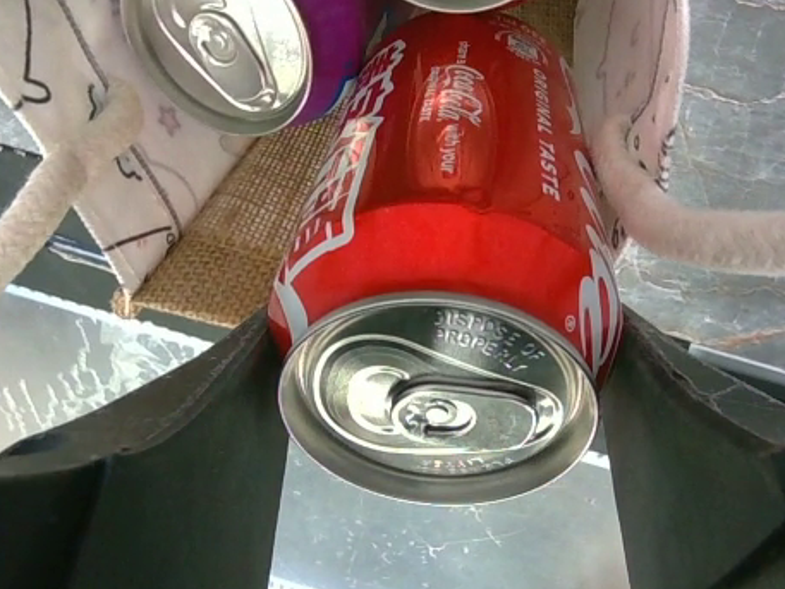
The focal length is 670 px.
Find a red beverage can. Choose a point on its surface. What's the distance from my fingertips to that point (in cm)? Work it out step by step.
Where the fingertips would meet: pixel (450, 325), depth ≈ 14.9 cm
Red beverage can: pixel (445, 311), depth ≈ 10.1 cm
Forward = object depth - fingertip depth = 10.1 - 14.9 = -4.8 cm
Right of the fingertips ≈ 0.0 cm
Down from the fingertips ≈ -0.7 cm
Straight-line distance = sqrt(forward^2 + right^2 + down^2) = sqrt((-4.8)^2 + 0.0^2 + (-0.7)^2) = 4.9 cm
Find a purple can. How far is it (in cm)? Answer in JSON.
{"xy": [249, 7], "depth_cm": 16.4}
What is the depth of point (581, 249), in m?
0.111
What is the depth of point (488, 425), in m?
0.114
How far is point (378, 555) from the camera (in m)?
0.590
